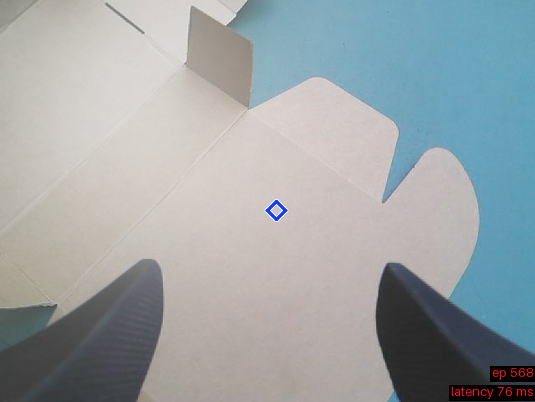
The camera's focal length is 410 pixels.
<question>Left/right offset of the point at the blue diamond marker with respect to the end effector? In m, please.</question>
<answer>0.008 m to the right</answer>
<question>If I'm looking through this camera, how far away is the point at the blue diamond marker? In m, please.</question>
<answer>0.433 m</answer>
